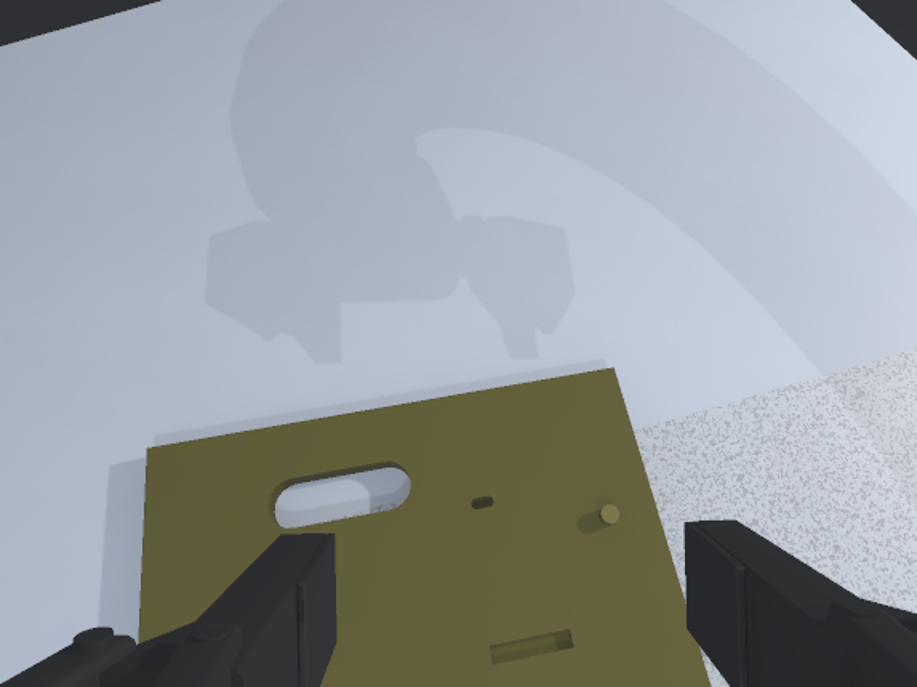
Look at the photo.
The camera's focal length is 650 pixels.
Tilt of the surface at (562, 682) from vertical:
90 degrees
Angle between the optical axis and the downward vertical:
24 degrees
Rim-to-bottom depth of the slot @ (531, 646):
0.004 metres
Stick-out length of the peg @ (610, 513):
0.006 metres
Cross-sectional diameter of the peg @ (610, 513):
0.008 metres
